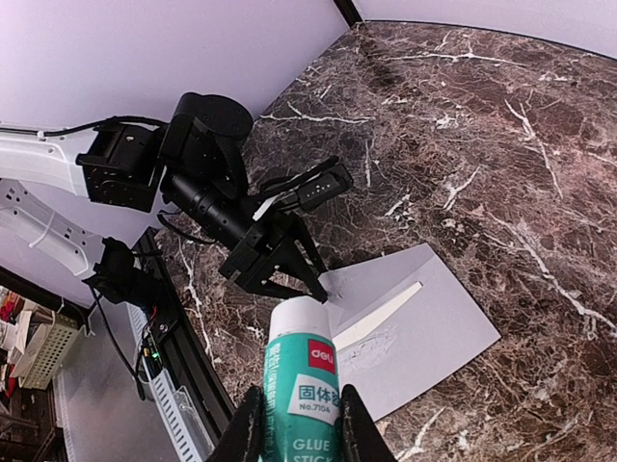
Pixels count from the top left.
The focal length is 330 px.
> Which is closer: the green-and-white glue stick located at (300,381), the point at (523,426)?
The green-and-white glue stick located at (300,381)
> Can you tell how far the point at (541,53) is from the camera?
361 mm
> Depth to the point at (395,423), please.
264 mm
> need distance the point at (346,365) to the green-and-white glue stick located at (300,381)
260 mm
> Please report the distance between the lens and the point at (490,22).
447 mm
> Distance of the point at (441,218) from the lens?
344 mm
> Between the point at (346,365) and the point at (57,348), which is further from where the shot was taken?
The point at (57,348)
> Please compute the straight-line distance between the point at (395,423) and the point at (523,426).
119 mm
